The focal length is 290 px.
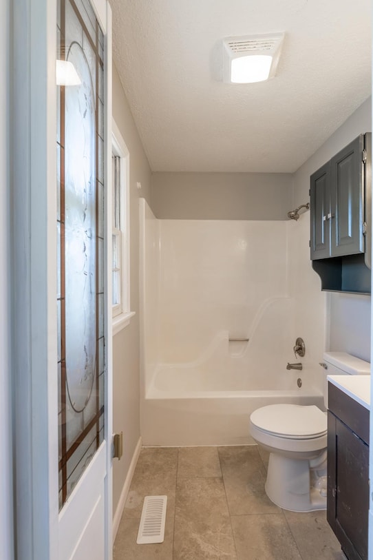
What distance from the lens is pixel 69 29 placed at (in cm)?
68

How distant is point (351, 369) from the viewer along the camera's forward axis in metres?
1.69

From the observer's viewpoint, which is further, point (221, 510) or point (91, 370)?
point (221, 510)

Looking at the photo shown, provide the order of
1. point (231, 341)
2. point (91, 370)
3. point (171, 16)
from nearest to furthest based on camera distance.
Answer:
1. point (91, 370)
2. point (171, 16)
3. point (231, 341)

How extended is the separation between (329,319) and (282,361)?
3.11ft

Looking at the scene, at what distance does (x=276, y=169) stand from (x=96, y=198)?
271 cm

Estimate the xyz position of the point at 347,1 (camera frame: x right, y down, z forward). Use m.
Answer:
(0.65, -1.11, 1.16)

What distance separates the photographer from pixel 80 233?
75 centimetres

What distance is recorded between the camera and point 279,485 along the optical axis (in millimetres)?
1792

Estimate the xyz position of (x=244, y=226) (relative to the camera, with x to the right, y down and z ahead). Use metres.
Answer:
(0.65, -0.60, 3.27)

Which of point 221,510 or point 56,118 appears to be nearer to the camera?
point 56,118

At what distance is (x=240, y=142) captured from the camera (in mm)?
2485

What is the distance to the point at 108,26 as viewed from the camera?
0.91 meters

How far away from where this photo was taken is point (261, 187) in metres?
3.25

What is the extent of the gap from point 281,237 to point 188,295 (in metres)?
1.23

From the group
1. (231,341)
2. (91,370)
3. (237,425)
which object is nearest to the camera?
(91,370)

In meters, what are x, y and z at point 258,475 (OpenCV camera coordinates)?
(0.51, 1.38, 2.05)

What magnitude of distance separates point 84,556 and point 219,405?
1823 mm

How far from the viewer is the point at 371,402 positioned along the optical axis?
1.82ft

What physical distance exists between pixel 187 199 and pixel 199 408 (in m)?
2.13

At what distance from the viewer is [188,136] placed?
2.37m

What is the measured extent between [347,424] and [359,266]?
1.02 m

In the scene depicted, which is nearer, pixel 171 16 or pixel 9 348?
pixel 9 348
